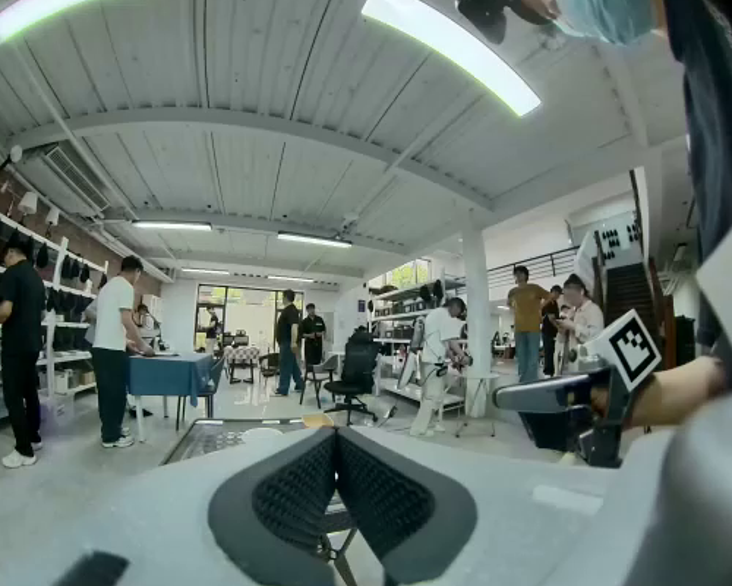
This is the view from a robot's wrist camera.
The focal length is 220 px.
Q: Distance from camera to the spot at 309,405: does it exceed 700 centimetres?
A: No.
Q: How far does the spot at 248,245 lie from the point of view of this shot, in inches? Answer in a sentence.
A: The range from the camera to the spot at 248,245 is 171.2 inches.
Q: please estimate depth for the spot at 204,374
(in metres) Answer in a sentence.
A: The spot at 204,374 has a depth from the camera of 1.612 metres.
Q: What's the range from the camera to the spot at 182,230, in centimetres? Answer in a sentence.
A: The distance between the lens and the spot at 182,230 is 333.0 centimetres.
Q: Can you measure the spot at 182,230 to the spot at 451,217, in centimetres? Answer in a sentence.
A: The estimated distance from the spot at 451,217 to the spot at 182,230 is 486.9 centimetres.
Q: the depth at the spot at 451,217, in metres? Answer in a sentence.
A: The distance from the camera to the spot at 451,217 is 3.586 metres.
